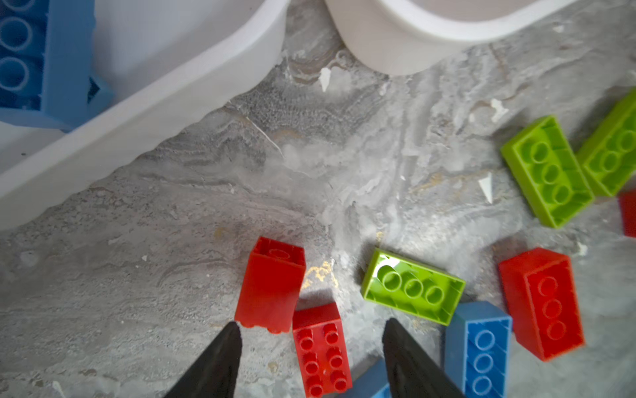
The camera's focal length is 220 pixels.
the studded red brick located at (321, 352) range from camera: 0.144 metres
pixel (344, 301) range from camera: 0.159 metres
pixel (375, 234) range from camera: 0.153 metres
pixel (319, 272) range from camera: 0.154 metres
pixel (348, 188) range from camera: 0.147 metres
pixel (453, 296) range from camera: 0.151 metres
